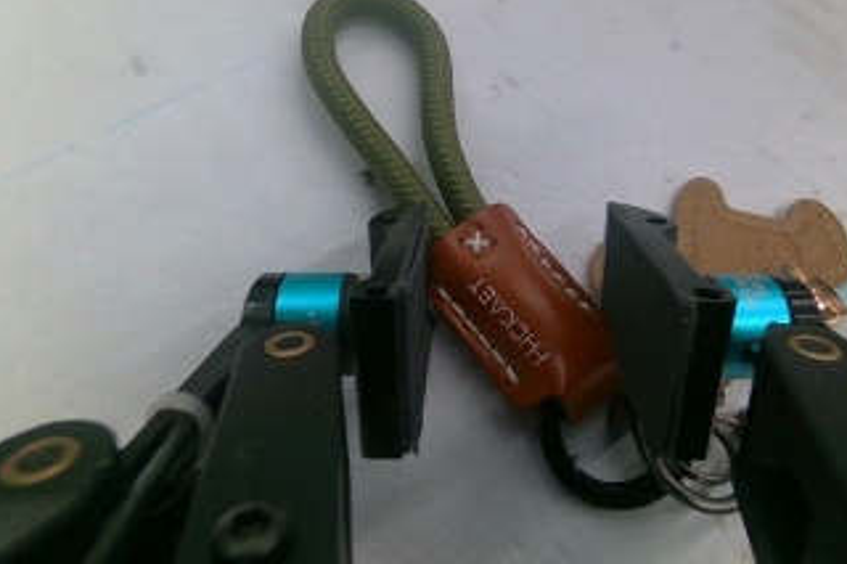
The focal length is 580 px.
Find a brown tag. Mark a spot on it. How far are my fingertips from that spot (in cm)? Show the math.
Where the fingertips would meet: pixel (515, 284), depth ≈ 11.4 cm
Brown tag: pixel (525, 319), depth ≈ 9.2 cm
Ahead = object depth - fingertip depth = 9.2 - 11.4 = -2.2 cm
Right of the fingertips ≈ 0.0 cm
Down from the fingertips ≈ 0.4 cm
Total distance = sqrt(ahead^2 + right^2 + down^2) = sqrt((-2.2)^2 + 0.0^2 + 0.4^2) = 2.2 cm
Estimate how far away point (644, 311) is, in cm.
8.2
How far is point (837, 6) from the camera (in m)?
0.165
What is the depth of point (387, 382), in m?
0.073
